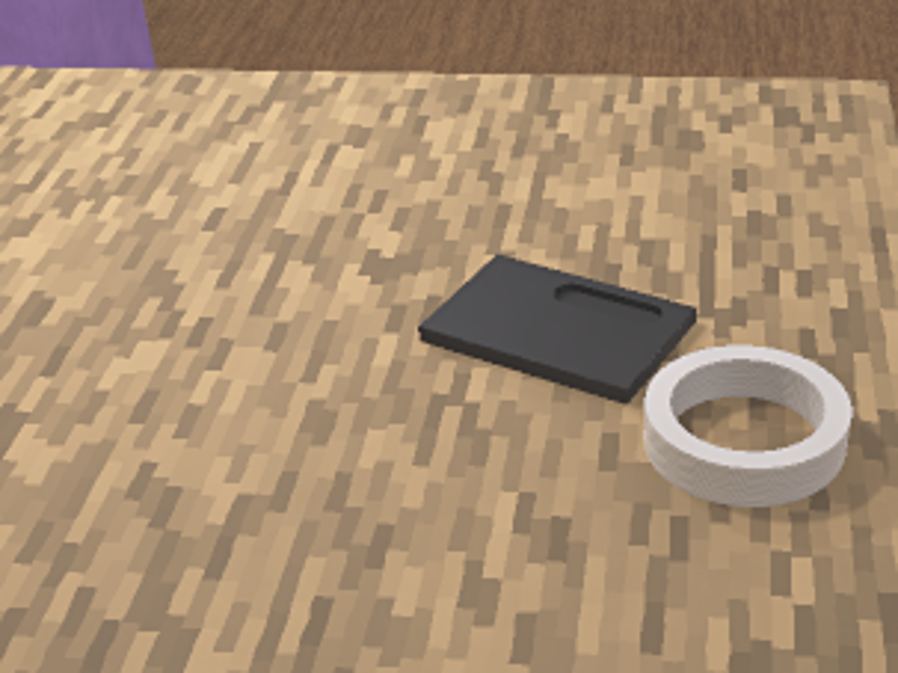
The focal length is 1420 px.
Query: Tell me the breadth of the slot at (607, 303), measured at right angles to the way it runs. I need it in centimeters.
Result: 2.0 centimeters.
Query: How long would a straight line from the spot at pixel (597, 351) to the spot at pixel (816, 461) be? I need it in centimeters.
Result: 14.8 centimeters.
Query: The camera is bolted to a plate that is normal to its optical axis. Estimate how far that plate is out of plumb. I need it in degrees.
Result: 34 degrees.
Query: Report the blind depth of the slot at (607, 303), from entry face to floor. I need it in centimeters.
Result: 0.5 centimeters.
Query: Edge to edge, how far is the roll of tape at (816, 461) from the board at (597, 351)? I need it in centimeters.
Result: 1.5 centimeters.
